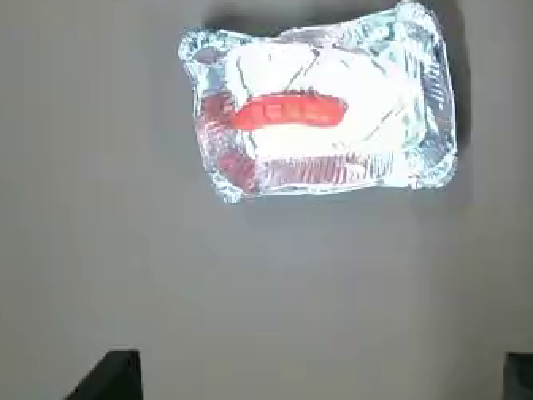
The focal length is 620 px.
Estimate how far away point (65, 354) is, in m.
0.684
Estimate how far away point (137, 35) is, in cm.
56.4
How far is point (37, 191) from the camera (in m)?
0.623
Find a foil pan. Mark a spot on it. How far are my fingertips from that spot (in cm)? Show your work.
Where the fingertips would meet: at (327, 362), depth ~ 15.6 cm
Foil pan: at (429, 167), depth ~ 52.9 cm
Forward = object depth - fingertip depth = 52.9 - 15.6 = 37.3 cm
Right of the fingertips ~ 6.8 cm
Down from the fingertips ~ -4.7 cm
Straight-line distance = sqrt(forward**2 + right**2 + down**2) = sqrt(37.3**2 + 6.8**2 + (-4.7)**2) = 38.2 cm
